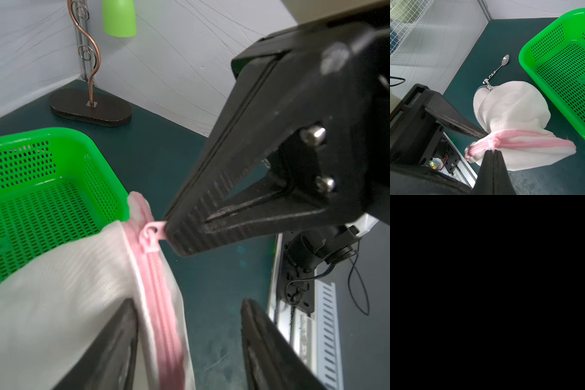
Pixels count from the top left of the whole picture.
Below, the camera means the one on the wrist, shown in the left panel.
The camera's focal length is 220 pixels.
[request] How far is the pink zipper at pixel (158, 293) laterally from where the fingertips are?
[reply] 1.2 cm left
